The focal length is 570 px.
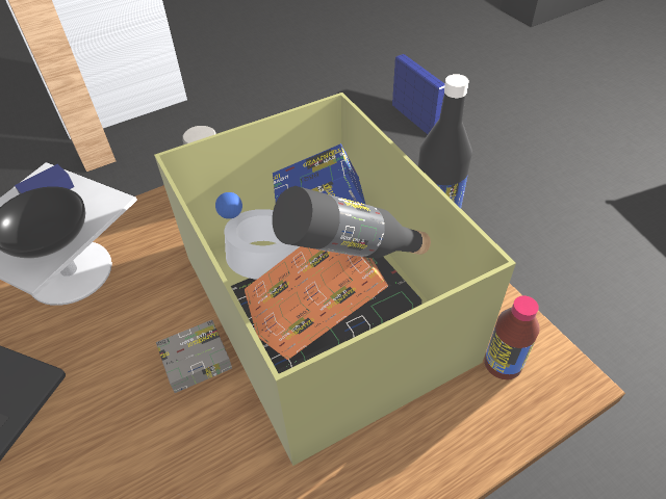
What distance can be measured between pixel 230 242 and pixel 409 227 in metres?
0.261

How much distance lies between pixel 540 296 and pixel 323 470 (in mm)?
1221

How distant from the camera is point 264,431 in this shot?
745mm

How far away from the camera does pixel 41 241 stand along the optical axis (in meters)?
0.806

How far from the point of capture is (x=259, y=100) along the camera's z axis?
2471 millimetres

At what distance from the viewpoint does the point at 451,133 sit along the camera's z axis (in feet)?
2.578

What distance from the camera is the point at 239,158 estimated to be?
0.857 m

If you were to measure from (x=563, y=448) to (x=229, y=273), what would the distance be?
1.012 meters

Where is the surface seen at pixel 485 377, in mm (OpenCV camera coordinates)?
(213, 179, 789)

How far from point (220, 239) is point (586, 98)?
2.050 m

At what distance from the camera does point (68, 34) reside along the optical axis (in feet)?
6.728

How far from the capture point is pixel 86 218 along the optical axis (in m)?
0.841

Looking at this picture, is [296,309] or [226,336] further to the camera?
[226,336]

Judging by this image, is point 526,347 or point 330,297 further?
point 526,347

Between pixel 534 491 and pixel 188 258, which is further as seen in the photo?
pixel 534 491

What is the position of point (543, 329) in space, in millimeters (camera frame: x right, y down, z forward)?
(313, 118, 841)

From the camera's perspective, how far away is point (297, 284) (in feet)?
2.265
